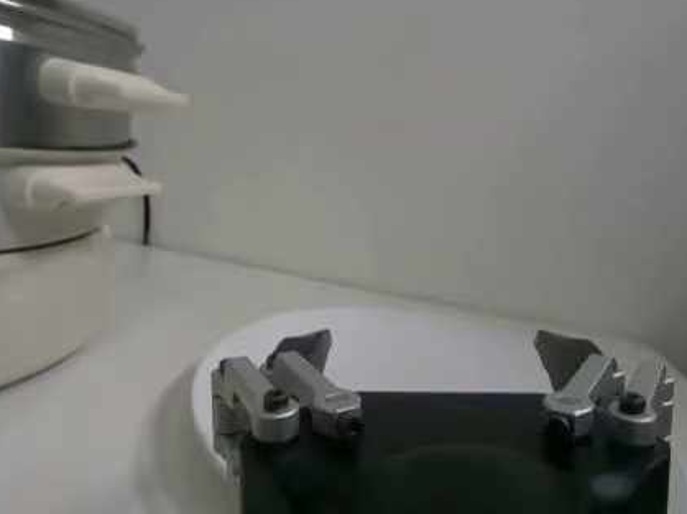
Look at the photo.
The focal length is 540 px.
Q: Guess the length of the white handle located at <78, 84>. Measure in centimetres. Digits only.
A: 8.9
Q: Would you say the white handle located at <78, 84> is wider than 1.4 cm? Yes or no?
A: Yes
Q: In this picture, how far from the camera is the white handle located at <78, 84>? Measure in centimetres. Digits only.
A: 29.3
